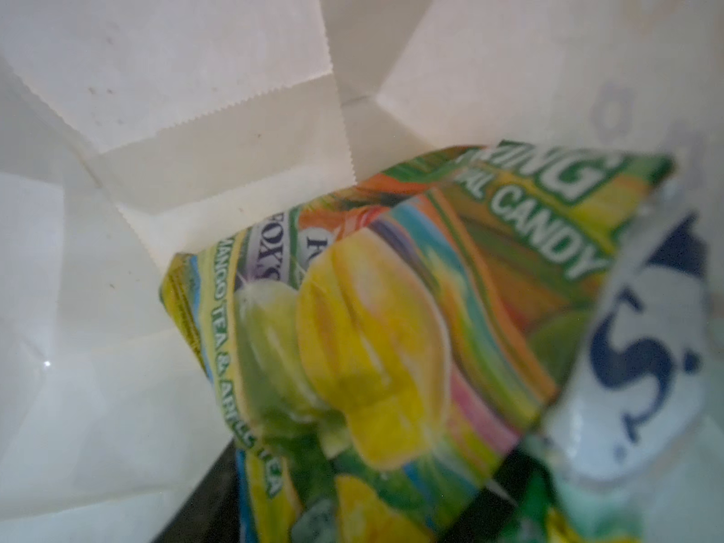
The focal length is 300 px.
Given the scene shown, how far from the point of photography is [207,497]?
6.1 centimetres

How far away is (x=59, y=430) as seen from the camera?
0.11 meters

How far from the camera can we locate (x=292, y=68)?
0.08 m

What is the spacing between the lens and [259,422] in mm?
67

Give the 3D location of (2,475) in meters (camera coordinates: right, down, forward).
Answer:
(-0.135, 0.071, 0.102)

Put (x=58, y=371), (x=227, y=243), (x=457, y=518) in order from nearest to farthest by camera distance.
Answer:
(x=457, y=518), (x=227, y=243), (x=58, y=371)

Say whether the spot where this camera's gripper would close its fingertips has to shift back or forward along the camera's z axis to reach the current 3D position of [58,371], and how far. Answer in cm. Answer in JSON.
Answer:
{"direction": "forward", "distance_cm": 2.0}

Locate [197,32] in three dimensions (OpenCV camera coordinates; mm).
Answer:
(-41, -55, 71)

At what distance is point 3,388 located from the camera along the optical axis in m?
0.11

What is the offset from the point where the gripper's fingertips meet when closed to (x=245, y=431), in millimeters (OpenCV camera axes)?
(-18, -16, -29)

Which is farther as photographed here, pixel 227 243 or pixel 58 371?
pixel 58 371

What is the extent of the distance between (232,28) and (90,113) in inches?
1.79

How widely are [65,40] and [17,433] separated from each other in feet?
0.45

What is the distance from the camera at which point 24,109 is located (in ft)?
0.23

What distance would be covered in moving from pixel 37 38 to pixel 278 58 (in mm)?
56

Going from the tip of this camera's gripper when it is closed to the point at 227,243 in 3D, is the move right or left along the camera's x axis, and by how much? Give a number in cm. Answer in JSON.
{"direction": "left", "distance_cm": 3.4}

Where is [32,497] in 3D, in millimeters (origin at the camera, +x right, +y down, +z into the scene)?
(-117, 75, 98)

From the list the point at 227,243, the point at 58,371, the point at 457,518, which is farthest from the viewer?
the point at 58,371

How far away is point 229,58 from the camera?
0.08m

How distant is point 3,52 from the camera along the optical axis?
6.3cm

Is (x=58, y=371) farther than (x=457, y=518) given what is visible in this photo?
Yes

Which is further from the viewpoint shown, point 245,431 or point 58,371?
point 58,371

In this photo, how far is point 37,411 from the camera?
11.1 cm

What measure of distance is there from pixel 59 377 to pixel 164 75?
0.399 feet

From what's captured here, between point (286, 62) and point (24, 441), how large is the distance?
6.38 inches

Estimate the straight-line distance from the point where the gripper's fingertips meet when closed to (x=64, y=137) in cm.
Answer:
11.6
